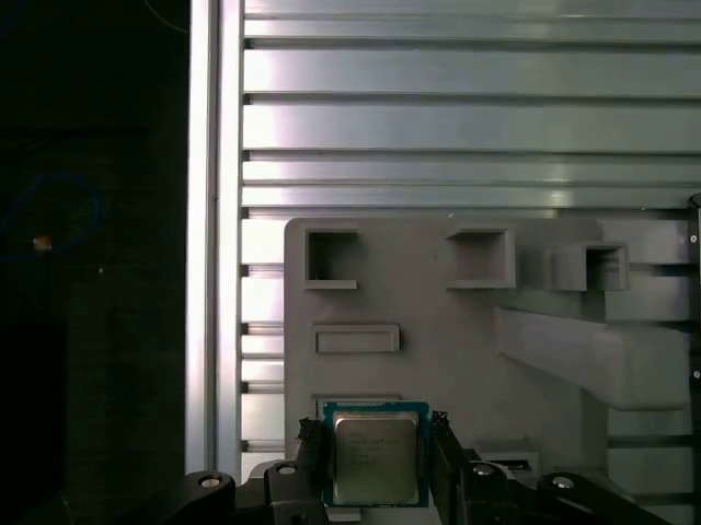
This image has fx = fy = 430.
I need to know: is the grey fixture plate at 438,329 nearer the camera than the cpu at 375,457 is? Write 1 for yes and 0 for no. Answer: 0
Could you work out the distance between the grey fixture plate at 438,329 and the cpu at 375,457 (cm)? Answer: That's roughly 15.7 cm.
Distance of point 583,126 relative to point 204,173 (cm)? Answer: It comes to 26.8 cm.
